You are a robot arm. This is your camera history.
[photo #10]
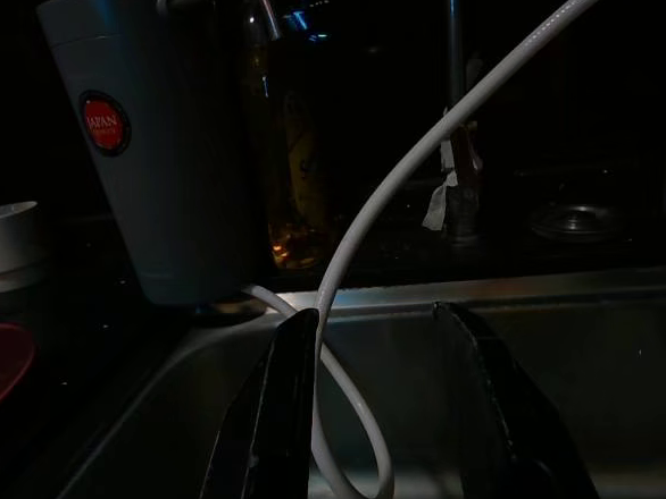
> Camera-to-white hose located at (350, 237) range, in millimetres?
around 291 mm
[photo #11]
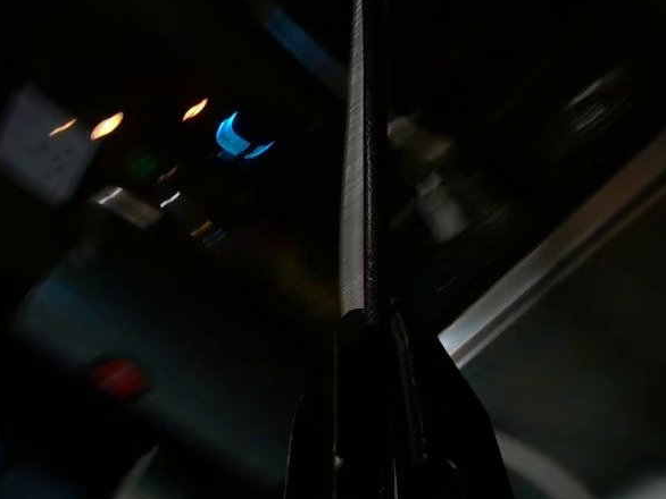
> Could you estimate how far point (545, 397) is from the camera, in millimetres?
around 325 mm
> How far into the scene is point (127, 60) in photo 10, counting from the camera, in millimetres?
around 334 mm
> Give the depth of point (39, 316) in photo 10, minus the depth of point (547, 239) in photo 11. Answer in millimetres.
102 mm
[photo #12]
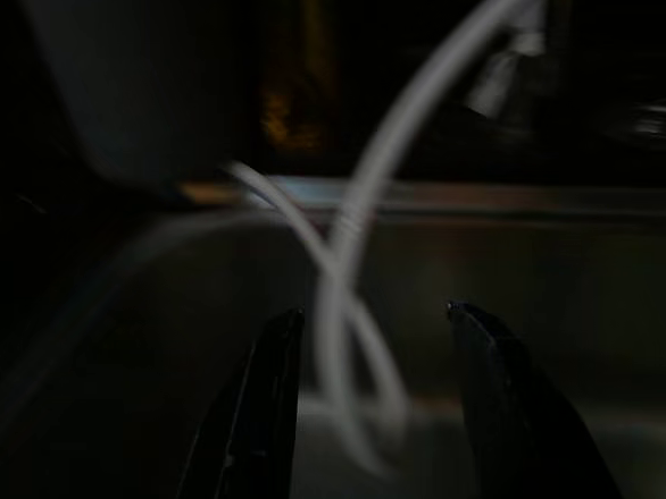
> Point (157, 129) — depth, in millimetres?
around 280 mm
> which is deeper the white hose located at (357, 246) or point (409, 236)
point (409, 236)
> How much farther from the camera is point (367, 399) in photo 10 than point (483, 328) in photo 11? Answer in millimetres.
75 mm
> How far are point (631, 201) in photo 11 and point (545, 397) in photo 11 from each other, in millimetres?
around 147 mm
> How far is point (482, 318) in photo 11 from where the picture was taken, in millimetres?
around 331 mm
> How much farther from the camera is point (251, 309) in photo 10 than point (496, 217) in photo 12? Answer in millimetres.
110 mm
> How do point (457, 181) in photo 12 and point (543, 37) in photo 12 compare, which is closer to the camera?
point (543, 37) in photo 12
